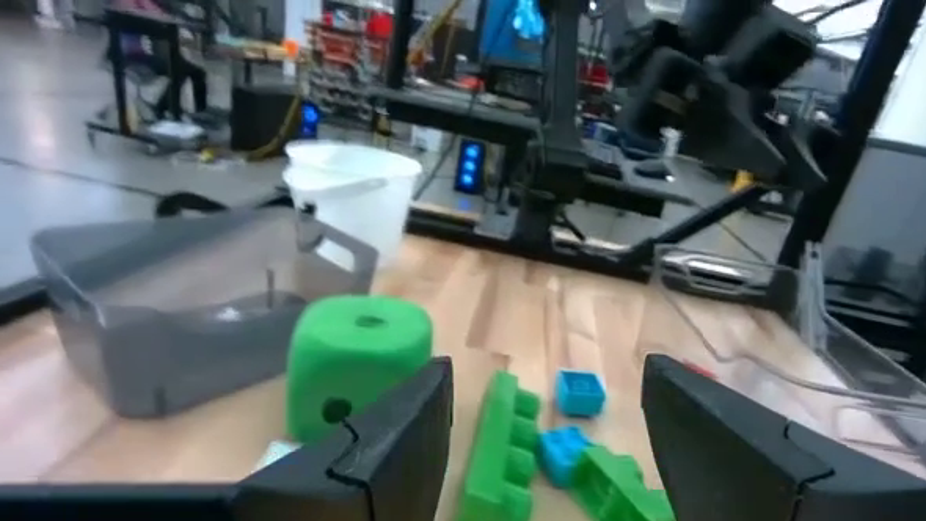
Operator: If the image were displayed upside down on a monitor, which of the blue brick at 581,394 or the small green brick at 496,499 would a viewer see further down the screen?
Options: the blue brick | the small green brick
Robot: the blue brick
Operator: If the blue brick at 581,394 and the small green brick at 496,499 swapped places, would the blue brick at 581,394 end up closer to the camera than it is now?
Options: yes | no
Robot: yes
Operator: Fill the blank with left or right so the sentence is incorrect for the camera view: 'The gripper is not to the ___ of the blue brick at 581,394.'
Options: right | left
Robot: left
